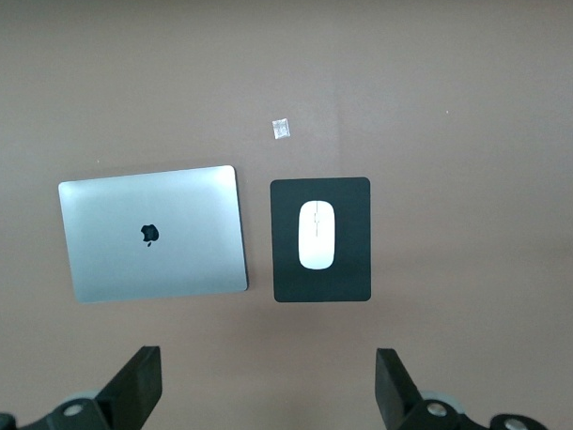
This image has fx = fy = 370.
1. Are the camera and the spot at pixel x=26, y=45 less than 280 millimetres apart? Reply YES or NO.
NO
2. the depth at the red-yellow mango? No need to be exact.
I can't see the red-yellow mango here.
3. How far away from the viewer does the spot at pixel x=430, y=238 sit? No need to be exact.
592 millimetres from the camera.
4. Tell me which of the spot at pixel x=383, y=401 and the small white scrap sits nearer to the lens.
The spot at pixel x=383, y=401 is closer to the camera.
